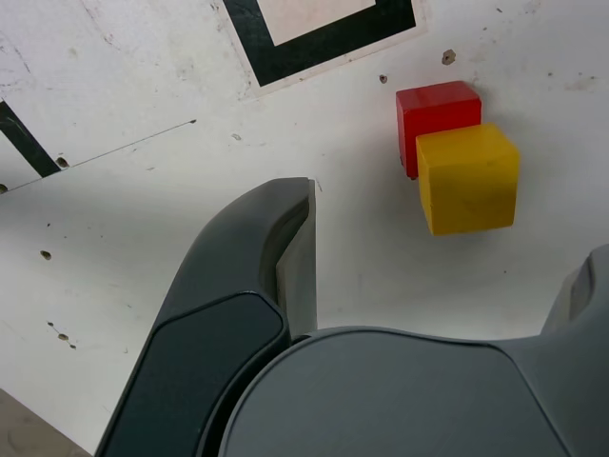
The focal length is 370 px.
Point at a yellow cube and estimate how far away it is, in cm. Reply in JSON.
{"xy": [468, 166], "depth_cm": 17.0}
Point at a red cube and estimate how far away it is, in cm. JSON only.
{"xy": [449, 105], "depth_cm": 19.3}
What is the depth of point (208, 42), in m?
0.221
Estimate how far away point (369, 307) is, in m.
0.335
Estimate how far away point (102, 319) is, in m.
0.372
